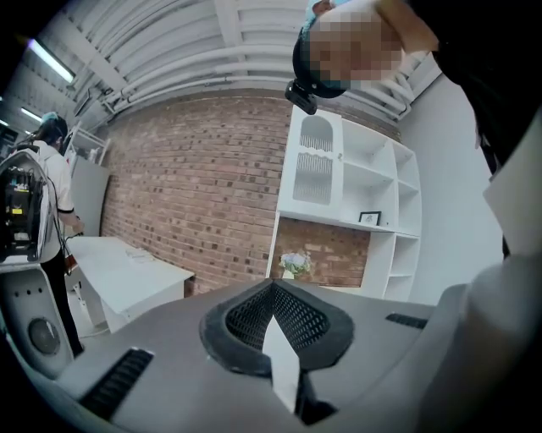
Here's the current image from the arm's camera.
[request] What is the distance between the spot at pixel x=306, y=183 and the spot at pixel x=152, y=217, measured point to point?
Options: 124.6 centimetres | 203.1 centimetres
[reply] 124.6 centimetres
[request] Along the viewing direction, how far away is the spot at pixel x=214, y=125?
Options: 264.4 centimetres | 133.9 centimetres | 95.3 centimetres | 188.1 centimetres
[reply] 95.3 centimetres
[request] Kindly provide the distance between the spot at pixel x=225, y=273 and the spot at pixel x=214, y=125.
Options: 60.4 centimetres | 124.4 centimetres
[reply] 124.4 centimetres
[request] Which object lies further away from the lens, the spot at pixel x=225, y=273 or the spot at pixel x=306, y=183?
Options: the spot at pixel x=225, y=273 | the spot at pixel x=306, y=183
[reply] the spot at pixel x=225, y=273
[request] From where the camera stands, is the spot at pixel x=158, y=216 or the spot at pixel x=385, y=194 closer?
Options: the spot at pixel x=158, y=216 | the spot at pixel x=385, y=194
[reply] the spot at pixel x=385, y=194
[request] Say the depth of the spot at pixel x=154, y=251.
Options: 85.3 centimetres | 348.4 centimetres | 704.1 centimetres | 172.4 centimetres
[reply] 85.3 centimetres
